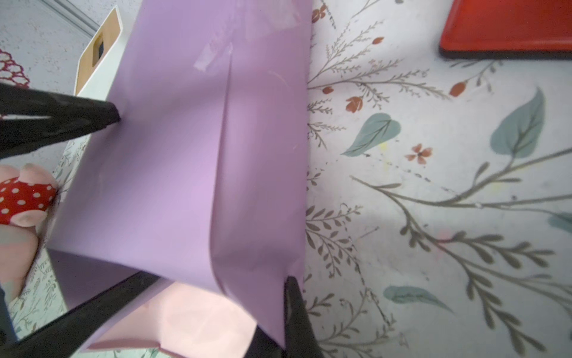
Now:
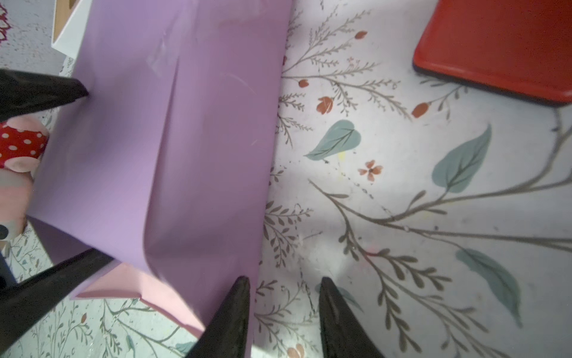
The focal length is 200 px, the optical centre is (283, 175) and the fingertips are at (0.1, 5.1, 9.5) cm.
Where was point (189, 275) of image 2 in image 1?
[255, 285]
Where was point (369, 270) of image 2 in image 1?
[447, 259]
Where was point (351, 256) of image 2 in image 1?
[420, 248]
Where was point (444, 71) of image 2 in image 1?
[476, 47]
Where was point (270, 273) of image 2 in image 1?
[323, 286]
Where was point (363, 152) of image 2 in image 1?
[406, 138]
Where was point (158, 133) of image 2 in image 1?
[216, 129]
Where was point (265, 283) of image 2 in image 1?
[319, 299]
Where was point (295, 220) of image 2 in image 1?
[344, 221]
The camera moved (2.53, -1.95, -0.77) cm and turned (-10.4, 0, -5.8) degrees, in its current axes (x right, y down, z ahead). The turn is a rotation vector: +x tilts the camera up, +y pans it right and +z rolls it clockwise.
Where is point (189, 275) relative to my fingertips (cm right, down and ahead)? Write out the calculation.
Match in image 1: (255, 285)
Lens distortion: small
Corrected for the turn = (255, 285) rotated by (10.4, 0, 5.8) degrees = (249, 239)
Disparity in x = 249 − 189 = 60 px
Pixels from centre = 249 − 283 = -34 px
Depth = (focal length × move right − pixels from centre × move ahead) / disparity = (200 × 2.53 − (-34) × (-0.77)) / 60 = (506 − 26.18) / 60 = 479.82 / 60 = 8.0 cm
Right of the camera ≈ -3.8 cm
Down from the camera ≈ 3.7 cm
From the fingertips = (right, down, depth) − fingertips = (-3.8, 3.7, 8.0) − (0.1, 5.1, 9.5) = (-3.9, -1.4, -1.5) cm
If I closed now, would that point be between the fingertips? no
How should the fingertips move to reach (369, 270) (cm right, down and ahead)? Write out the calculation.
Match in image 1: (447, 259)
Lens distortion: small
Corrected for the turn = (447, 259) rotated by (10.4, 0, 5.8) degrees = (430, 234)
Disparity in x = 430 − 369 = 61 px
Pixels from centre = 430 − 283 = 147 px
Depth = (focal length × move right − pixels from centre × move ahead) / disparity = (200 × 2.53 − 147 × (-0.77)) / 61 = (506 − (-113.19)) / 61 = 619.19 / 61 = 10.2 cm
Right of the camera ≈ 4.4 cm
Down from the camera ≈ 4.5 cm
From the fingertips = (right, down, depth) − fingertips = (4.4, 4.5, 10.2) − (0.1, 5.1, 9.5) = (4.3, -0.6, 0.7) cm
If I closed now, would that point be between the fingertips? maybe
